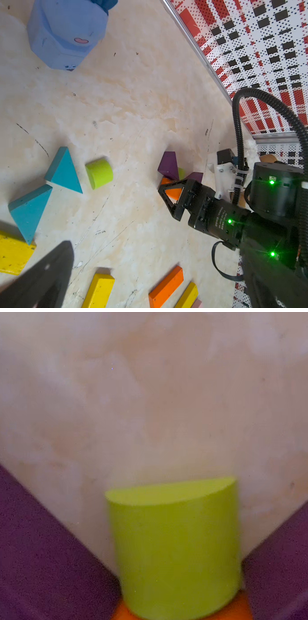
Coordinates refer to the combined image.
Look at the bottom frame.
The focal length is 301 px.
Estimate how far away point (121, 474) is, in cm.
8.2
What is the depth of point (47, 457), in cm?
8.1
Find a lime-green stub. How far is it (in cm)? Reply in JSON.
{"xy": [174, 552], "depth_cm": 6.8}
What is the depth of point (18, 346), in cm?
7.4
